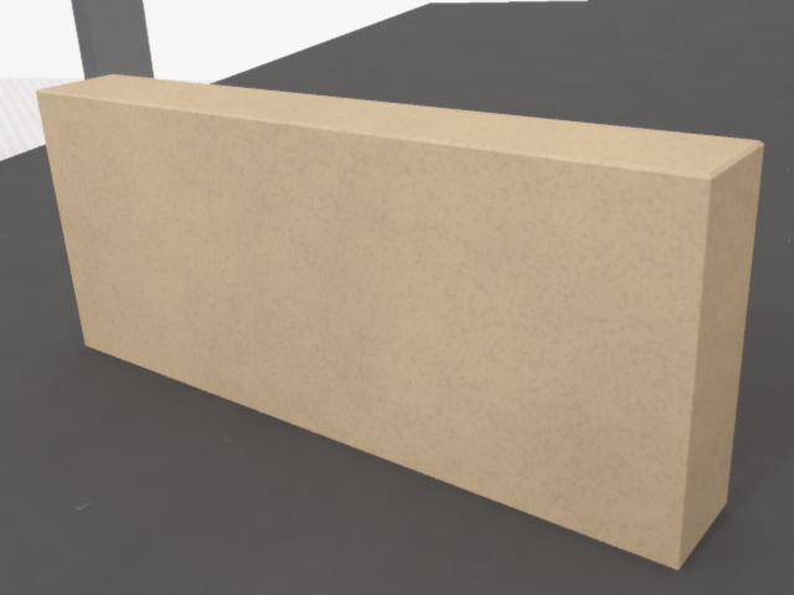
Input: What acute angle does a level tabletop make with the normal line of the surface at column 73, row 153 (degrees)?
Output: 0
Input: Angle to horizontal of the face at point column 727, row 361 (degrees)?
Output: 90
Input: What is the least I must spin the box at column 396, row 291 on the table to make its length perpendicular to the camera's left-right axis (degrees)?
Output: 51
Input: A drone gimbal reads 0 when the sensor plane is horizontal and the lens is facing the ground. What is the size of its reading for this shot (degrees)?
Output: 67
